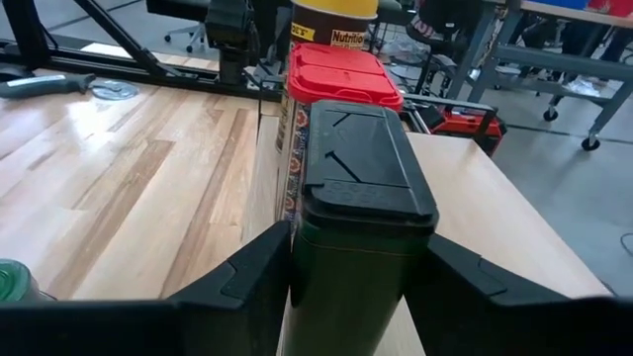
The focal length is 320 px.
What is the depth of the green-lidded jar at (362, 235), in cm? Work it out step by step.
True span ≈ 3.0 cm
Edge pixels: (298, 226), (426, 244)
Span in pixels = sqrt((426 - 298)^2 + (244 - 226)^2) = 129 px
Distance = focal length * true span / span in pixels = 320 * 3.0 / 129 = 7.4 cm
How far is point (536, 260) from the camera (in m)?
0.185
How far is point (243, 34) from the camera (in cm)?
56.3
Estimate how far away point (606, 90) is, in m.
2.836
